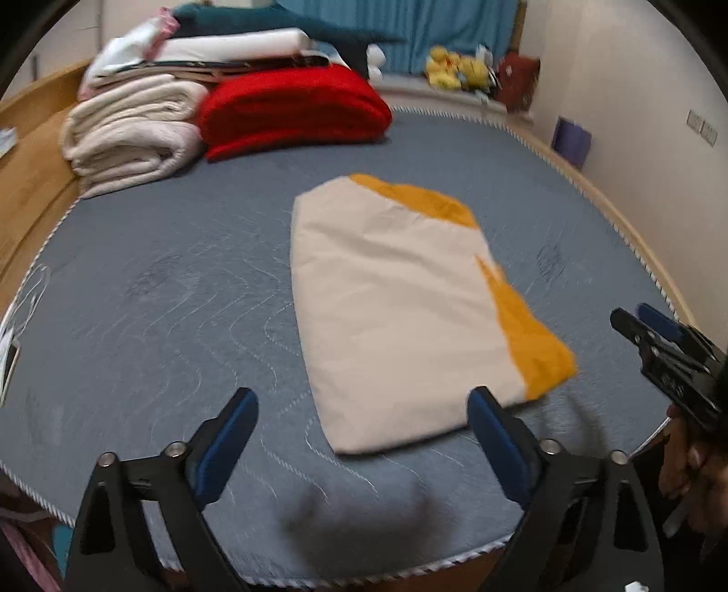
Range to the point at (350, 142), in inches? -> 30.3 in, roughly.
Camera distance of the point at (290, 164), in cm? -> Approximately 65.9 cm.
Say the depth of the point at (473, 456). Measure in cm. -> 27.0 cm from the camera.
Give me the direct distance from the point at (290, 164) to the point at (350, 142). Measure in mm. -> Straight line: 238 mm.
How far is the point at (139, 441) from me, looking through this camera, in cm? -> Somewhere near 24.0 cm.
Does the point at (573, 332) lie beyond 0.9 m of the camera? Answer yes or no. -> no
